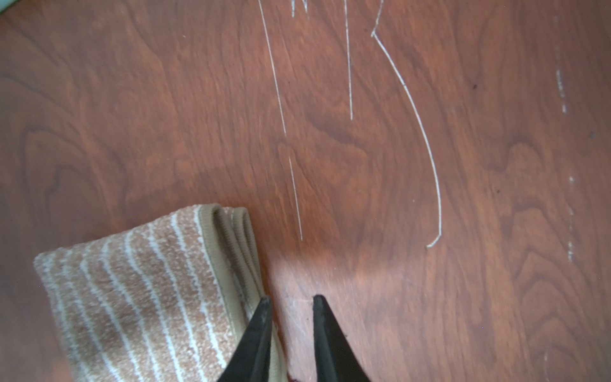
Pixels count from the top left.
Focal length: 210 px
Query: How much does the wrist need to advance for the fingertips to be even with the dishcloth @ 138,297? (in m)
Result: 0.021
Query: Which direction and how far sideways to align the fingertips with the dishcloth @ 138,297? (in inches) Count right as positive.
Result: -3.6
